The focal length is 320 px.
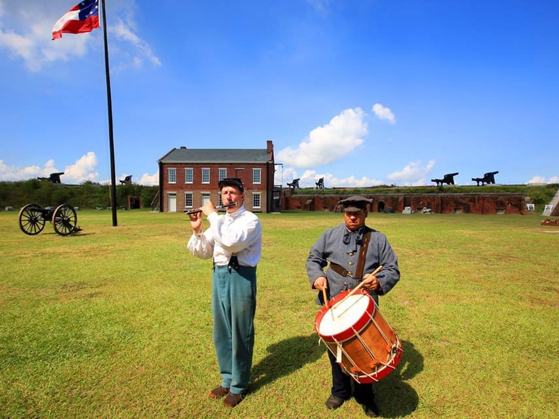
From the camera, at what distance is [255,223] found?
2.76 metres

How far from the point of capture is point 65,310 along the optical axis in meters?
5.10

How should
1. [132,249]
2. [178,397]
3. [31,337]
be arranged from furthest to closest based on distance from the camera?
[132,249] → [31,337] → [178,397]

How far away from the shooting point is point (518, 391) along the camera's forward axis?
2969 mm

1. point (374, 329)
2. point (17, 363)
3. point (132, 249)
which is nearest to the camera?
point (374, 329)

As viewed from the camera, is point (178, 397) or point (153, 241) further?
point (153, 241)

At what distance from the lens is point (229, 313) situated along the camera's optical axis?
290cm

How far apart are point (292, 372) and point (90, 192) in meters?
52.1

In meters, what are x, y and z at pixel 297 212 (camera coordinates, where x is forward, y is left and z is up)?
(45.25, -2.62, -0.41)

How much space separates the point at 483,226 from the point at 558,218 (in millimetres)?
5152

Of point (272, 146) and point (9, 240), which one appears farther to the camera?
point (272, 146)

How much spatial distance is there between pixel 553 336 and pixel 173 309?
535cm

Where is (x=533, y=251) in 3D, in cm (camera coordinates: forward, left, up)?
(1050, -849, -141)

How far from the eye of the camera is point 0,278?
6946 mm

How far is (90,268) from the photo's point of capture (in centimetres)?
795

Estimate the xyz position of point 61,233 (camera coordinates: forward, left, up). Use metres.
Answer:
(13.76, 9.08, -1.00)

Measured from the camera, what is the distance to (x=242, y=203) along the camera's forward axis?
3.08 m

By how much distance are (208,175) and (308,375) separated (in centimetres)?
3895

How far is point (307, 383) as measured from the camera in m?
3.17

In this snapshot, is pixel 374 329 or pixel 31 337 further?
pixel 31 337

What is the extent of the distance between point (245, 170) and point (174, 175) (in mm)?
8968

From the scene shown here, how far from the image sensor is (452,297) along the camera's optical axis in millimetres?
5733

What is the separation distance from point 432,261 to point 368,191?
47.2m
